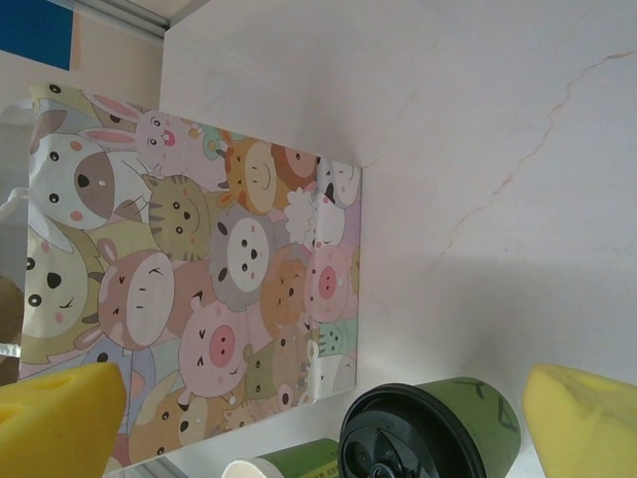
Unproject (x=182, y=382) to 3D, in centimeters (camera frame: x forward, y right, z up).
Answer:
(23.9, -8.1, -8.6)

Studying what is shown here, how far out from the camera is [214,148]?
26.4 cm

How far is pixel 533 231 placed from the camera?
281 mm

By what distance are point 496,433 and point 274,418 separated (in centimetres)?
28.0

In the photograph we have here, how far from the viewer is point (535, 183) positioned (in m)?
0.28

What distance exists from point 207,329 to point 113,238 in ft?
0.27

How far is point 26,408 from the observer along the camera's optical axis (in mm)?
69

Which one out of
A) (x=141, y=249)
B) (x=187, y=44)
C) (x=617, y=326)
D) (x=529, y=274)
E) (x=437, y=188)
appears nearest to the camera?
(x=141, y=249)

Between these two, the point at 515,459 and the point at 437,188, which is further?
the point at 437,188

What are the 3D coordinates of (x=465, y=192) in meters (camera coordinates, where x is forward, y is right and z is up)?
(0.317, 0.116, 0.037)

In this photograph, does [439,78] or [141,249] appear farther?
[439,78]

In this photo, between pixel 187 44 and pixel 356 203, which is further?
pixel 187 44

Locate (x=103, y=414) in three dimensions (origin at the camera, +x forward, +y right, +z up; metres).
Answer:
(0.087, -0.047, -0.038)

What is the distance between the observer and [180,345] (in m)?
0.24

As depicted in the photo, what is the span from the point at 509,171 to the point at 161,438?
290 millimetres

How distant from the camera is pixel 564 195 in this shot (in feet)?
0.88

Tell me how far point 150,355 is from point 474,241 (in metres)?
0.24

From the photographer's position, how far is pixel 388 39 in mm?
376

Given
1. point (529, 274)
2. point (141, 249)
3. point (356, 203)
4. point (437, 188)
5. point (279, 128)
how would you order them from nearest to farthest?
1. point (141, 249)
2. point (529, 274)
3. point (437, 188)
4. point (356, 203)
5. point (279, 128)

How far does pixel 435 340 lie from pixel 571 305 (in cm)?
10.3

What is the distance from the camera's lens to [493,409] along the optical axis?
0.25m

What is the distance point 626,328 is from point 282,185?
0.800 ft

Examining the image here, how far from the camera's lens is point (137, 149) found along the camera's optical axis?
0.22m
